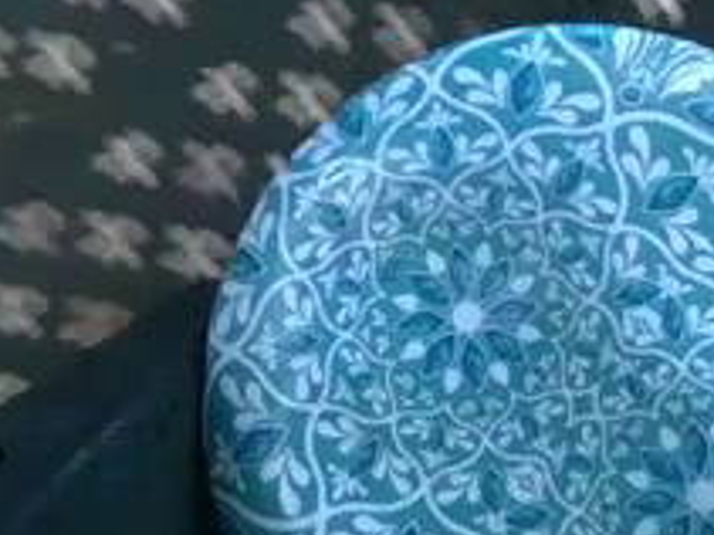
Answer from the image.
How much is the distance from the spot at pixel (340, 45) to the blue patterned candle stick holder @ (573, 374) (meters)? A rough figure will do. 0.08 m
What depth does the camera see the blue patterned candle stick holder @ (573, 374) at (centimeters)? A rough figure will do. 9 cm
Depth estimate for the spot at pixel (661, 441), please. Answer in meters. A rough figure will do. 0.09 m
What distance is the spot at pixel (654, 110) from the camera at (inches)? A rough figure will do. 3 in
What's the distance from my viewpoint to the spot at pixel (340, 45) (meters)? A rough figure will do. 0.15 m
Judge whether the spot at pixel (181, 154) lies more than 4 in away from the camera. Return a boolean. true
